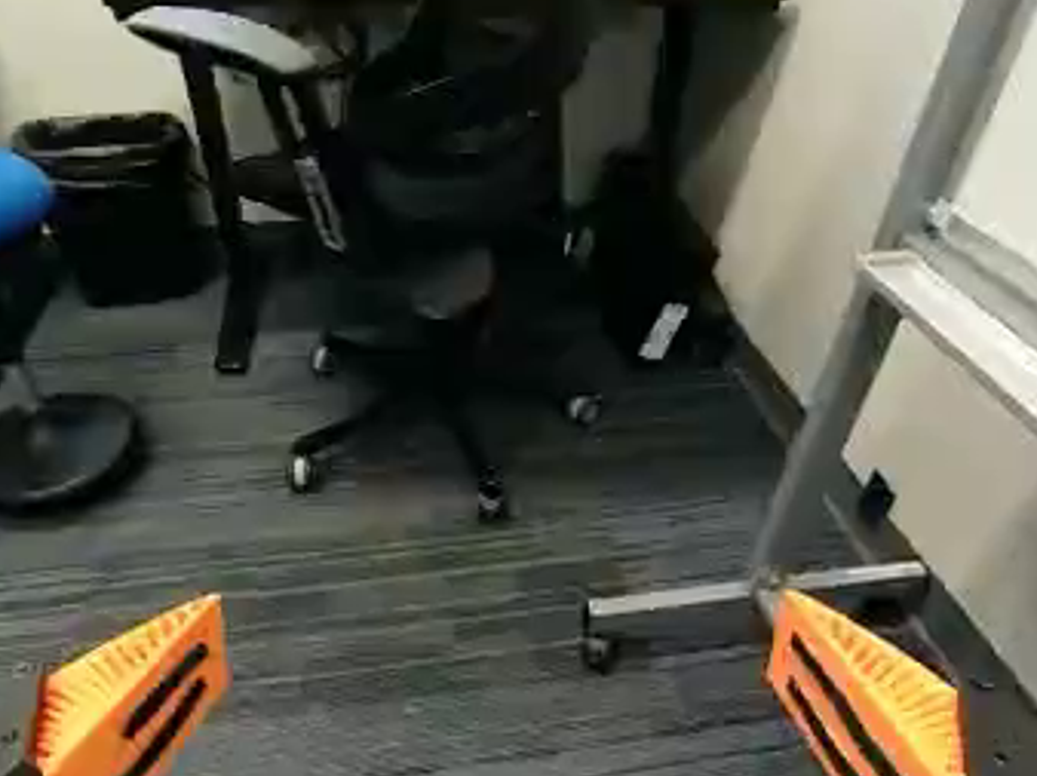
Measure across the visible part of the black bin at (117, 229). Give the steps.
Physical span ≈ 44.5 cm
Endpoints: (97, 119), (131, 303)
Apparent span = √((131 − 97)² + (303 − 119)²) = 187 px
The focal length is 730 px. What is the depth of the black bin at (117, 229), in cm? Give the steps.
Depth = focal length × physical span / apparent span = 730 × 44.5 / 187 = 173.7 cm
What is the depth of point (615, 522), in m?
1.354
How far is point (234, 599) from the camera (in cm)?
121.8
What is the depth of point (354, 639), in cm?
115.3
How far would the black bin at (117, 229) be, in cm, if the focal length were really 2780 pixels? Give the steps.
Depth = focal length × physical span / apparent span = 2780 × 44.5 / 187 = 661.6 cm
